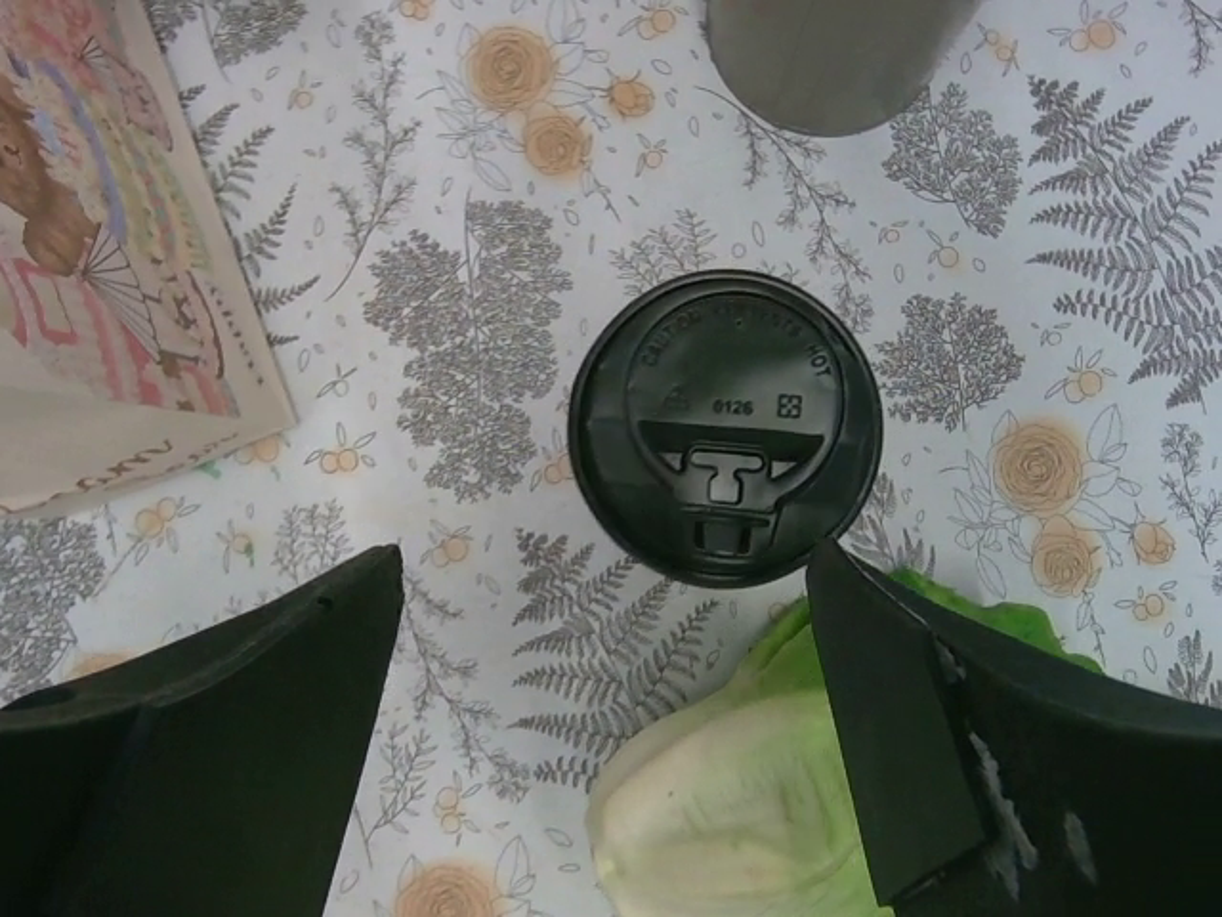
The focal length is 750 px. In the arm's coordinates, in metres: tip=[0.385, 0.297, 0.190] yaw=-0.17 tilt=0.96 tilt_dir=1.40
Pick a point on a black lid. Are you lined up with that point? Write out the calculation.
Black lid: pixel (728, 411)
Going straight down, the gripper lands at: (610, 548)
Error right in the picture ≈ 0.033 m
Error up in the picture ≈ 0.039 m
Picture right, in the arm's axes = (cos(yaw), sin(yaw)) = (cos(-0.17), sin(-0.17)) = (0.986, -0.169)
Picture up, in the arm's axes = (-sin(yaw), cos(yaw)) = (0.169, 0.986)
Move = error right · picture right + error up · picture up = 0.033 · (0.986, -0.169) + 0.039 · (0.169, 0.986) = (0.039, 0.033) m
Goal = tip + move = (0.385, 0.297) + (0.039, 0.033) = (0.424, 0.330) m
Length of the move = √(0.039² + 0.033²) = 0.051 m
Lined up (within 0.02 m)? 0.051 ≥ 0.02, so no
